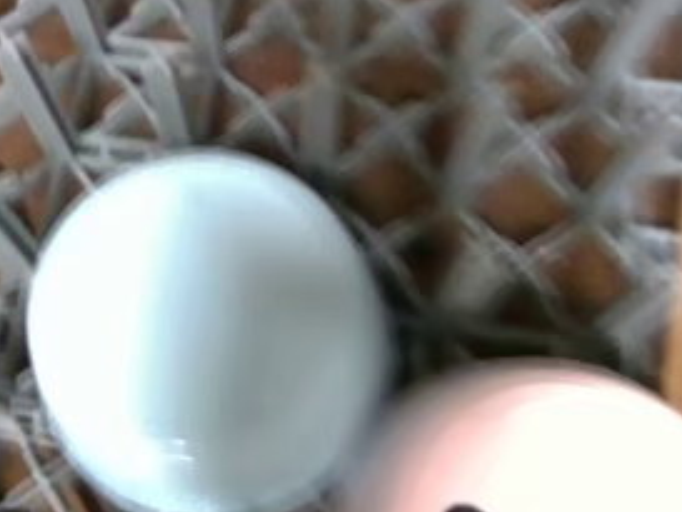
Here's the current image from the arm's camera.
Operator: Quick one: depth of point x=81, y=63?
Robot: around 13.5 inches
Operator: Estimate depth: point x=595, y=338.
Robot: around 12.2 inches
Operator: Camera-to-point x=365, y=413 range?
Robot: around 9.7 inches
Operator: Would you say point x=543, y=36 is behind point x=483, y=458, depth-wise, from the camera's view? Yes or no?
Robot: yes
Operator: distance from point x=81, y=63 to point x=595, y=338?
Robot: around 9.3 inches
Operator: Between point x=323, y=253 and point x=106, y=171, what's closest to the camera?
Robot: point x=323, y=253
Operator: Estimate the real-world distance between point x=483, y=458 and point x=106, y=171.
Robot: around 7.7 inches
